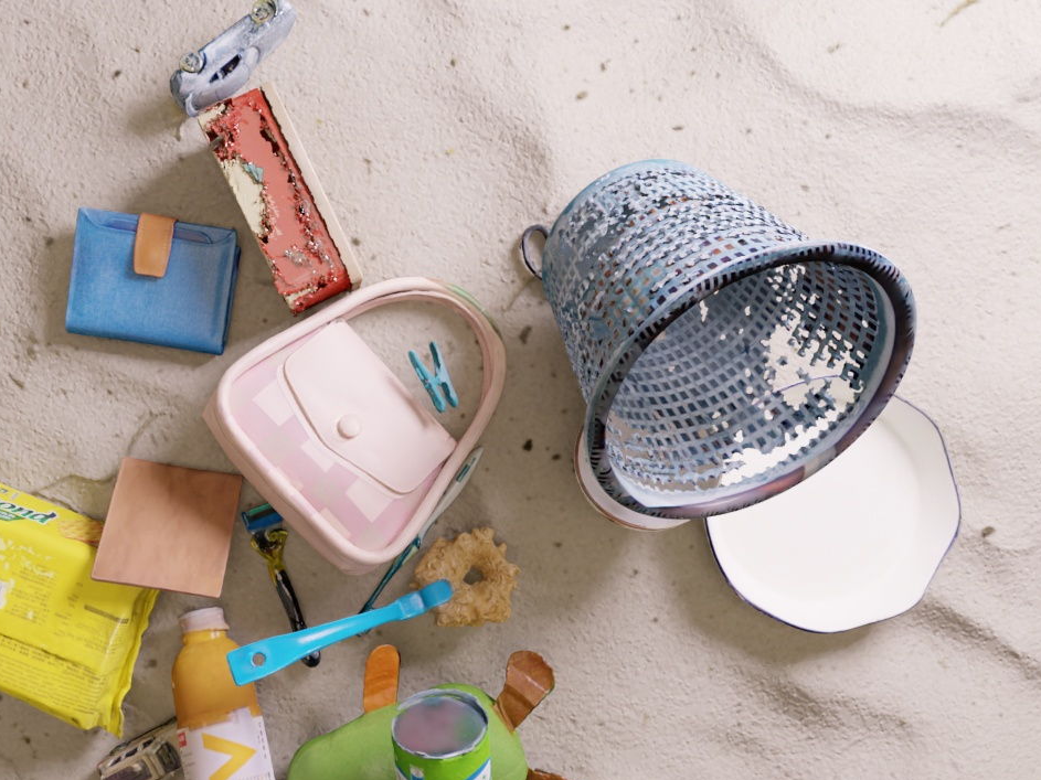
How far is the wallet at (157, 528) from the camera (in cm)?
80.2
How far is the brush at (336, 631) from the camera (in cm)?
77.4
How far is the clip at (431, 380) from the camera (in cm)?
78.7
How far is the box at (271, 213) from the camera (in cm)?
79.4
